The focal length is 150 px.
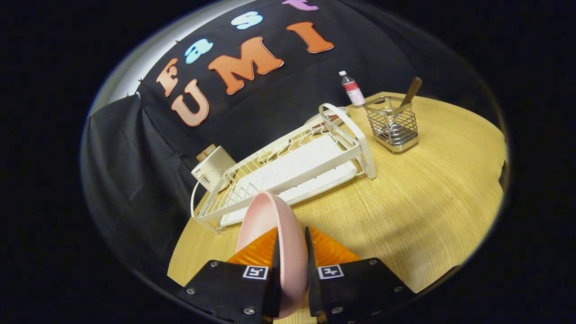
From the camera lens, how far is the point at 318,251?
0.094 m

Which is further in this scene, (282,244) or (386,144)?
(386,144)

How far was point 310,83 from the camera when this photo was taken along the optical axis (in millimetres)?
607

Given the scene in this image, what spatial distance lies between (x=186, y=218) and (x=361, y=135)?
3.350 ft

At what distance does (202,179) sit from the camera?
1.684 feet

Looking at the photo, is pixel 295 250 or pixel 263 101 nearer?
pixel 295 250

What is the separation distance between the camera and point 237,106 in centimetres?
67.5

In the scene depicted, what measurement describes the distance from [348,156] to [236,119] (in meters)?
0.706

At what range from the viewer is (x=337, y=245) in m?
0.101

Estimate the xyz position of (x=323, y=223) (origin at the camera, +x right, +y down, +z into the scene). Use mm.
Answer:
(46, 93, 198)

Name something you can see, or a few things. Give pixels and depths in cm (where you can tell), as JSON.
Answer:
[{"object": "wooden table", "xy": [427, 202]}, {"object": "white dish rack", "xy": [288, 170], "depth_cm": 38.1}, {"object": "white toaster", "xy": [211, 167], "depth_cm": 51.0}, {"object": "spoon", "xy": [407, 99]}, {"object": "pink plate", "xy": [270, 220]}, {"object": "wire basket", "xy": [396, 126]}]

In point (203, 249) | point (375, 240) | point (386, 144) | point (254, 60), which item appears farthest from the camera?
point (254, 60)

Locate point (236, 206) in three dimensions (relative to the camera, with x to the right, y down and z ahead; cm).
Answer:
(-10.1, 8.0, 24.6)

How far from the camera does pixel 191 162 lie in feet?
2.794

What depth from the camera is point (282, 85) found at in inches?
24.21

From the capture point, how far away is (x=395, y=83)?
53.8 cm

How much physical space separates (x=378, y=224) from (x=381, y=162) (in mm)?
140

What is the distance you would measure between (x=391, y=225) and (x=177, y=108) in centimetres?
110.3
